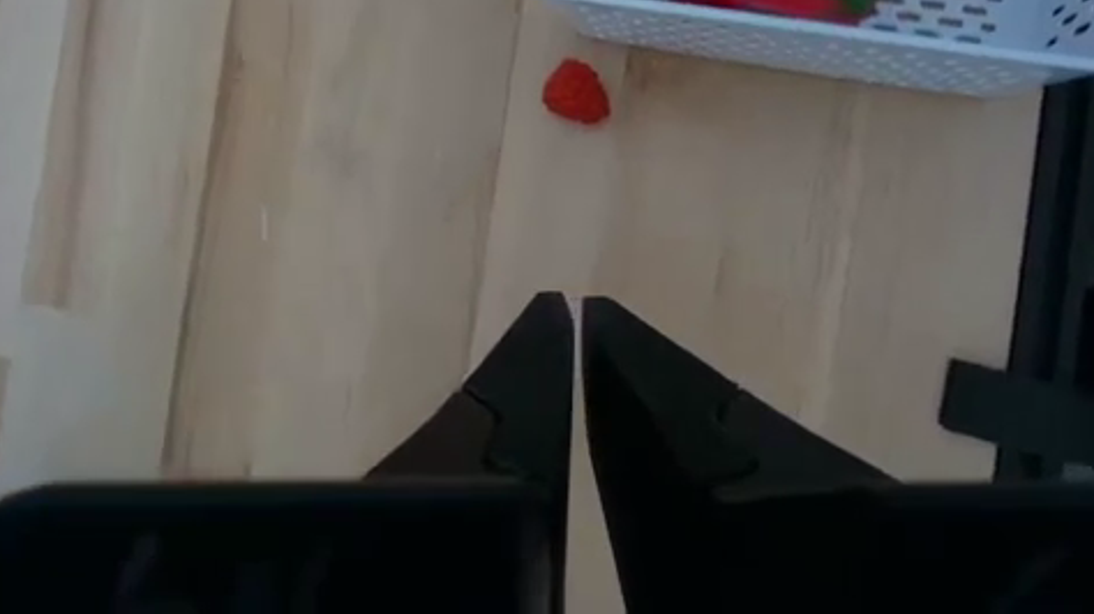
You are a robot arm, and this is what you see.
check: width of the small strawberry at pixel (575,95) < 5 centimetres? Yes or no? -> yes
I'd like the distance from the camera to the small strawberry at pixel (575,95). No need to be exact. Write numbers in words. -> thirty centimetres
